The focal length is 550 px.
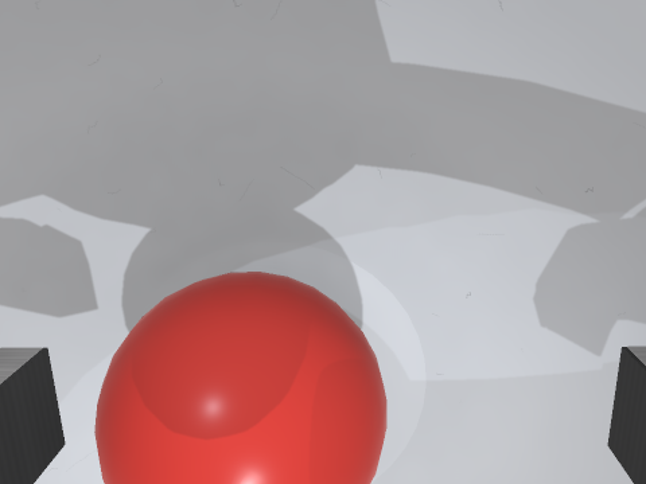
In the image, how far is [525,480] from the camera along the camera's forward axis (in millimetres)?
134

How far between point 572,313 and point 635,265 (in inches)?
0.85

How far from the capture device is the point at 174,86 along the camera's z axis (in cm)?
9.8

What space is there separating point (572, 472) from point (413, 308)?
53 mm

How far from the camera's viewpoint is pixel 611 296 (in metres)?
0.105

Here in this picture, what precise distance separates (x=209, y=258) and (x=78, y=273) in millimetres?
30

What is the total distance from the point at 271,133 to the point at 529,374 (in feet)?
0.271

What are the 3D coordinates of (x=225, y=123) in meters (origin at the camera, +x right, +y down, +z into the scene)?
(-0.019, -0.023, 0.108)

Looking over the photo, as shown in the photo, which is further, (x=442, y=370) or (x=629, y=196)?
(x=442, y=370)

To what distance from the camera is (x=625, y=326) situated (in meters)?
0.107

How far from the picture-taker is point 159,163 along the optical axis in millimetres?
115

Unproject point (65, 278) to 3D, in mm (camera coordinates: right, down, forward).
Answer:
(-59, 8, 128)

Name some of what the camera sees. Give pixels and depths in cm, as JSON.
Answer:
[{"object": "ball", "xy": [242, 390], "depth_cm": 8.7}]

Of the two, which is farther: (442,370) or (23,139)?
(442,370)

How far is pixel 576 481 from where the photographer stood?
0.125 meters

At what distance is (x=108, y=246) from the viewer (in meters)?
0.128

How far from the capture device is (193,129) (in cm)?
11.0

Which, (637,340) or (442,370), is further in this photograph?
(442,370)
